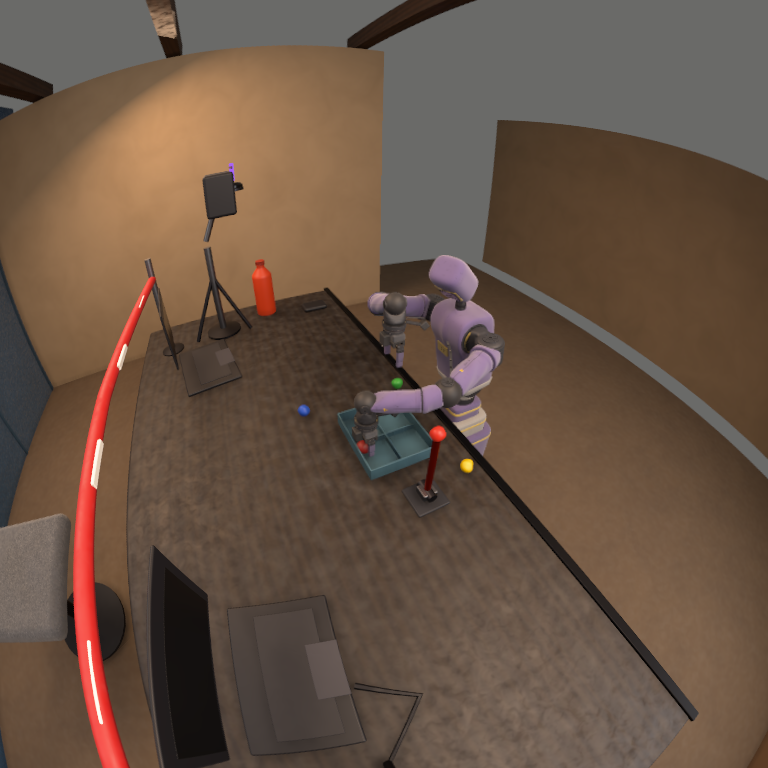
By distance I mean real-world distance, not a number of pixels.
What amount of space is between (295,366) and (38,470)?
2.337 m

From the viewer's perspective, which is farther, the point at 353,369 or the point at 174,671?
the point at 353,369

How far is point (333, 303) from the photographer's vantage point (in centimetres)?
188.7

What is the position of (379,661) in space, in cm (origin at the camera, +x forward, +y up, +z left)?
(57.3, -58.8, 1.0)

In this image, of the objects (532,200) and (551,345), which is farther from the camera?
(532,200)

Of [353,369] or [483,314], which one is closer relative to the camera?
[483,314]

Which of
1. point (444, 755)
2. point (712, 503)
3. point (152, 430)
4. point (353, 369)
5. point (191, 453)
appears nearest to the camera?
point (444, 755)

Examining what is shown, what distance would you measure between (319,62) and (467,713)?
147.24 inches

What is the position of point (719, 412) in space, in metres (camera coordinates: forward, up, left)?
(2.245, -0.277, -3.255)

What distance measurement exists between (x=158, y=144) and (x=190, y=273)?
118.1 cm

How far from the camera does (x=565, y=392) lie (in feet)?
8.152

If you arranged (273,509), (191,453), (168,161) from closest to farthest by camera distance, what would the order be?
(273,509) → (191,453) → (168,161)

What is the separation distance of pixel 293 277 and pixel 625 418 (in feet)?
10.290

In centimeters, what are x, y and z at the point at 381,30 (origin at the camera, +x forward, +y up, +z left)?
(164.4, 265.9, 1.9)

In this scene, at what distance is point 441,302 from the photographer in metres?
1.173

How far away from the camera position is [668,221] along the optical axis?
2.269 metres

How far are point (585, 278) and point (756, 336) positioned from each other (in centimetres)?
208.2

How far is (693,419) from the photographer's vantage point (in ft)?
7.252

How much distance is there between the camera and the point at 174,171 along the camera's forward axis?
2.046m

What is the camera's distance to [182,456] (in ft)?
3.272

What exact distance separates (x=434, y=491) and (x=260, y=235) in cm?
271.8

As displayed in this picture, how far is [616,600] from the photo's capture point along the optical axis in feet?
3.948

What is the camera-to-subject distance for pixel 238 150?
219.7 cm
